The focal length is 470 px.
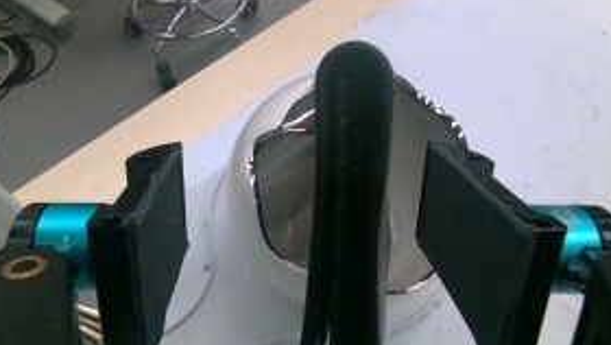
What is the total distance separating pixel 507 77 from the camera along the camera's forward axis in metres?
0.434

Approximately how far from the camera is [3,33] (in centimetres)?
140.3

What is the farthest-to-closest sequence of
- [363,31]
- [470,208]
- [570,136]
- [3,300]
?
[363,31]
[570,136]
[470,208]
[3,300]

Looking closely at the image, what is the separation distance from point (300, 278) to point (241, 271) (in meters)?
0.084

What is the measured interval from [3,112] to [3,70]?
0.170 meters

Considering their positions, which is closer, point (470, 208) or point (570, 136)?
point (470, 208)

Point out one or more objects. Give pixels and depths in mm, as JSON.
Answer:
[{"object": "black folded wallet", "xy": [350, 230], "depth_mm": 97}, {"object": "bowl", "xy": [247, 208], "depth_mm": 232}]

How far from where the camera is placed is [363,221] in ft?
0.317

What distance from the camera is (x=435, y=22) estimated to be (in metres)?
0.473

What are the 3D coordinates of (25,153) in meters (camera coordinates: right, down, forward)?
(-0.737, -0.049, 1.172)

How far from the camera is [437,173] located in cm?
10.6

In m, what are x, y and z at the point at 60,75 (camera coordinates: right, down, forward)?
(-0.726, -0.287, 1.329)

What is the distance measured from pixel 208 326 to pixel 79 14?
59.60 inches

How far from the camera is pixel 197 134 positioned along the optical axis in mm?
398

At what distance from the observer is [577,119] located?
40.9cm

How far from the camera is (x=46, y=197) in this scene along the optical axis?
1.194 feet

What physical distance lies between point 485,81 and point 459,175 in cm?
36.6

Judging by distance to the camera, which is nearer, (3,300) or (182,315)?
(3,300)
